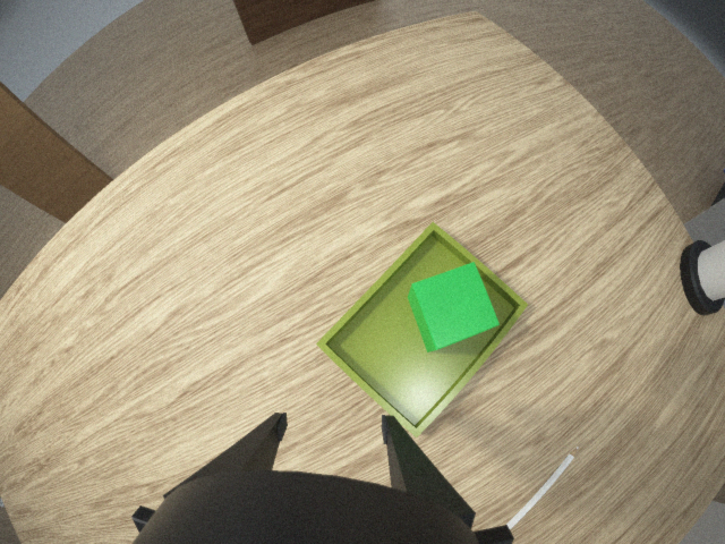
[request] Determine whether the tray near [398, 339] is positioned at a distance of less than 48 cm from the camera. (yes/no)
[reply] Yes.
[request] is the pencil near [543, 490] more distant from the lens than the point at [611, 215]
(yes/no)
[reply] No.
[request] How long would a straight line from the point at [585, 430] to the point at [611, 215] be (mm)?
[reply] 218 mm.
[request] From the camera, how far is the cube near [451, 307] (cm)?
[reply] 20.8 cm.
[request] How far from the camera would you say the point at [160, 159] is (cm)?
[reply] 32.9 cm.
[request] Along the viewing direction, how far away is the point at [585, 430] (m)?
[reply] 0.216 m.
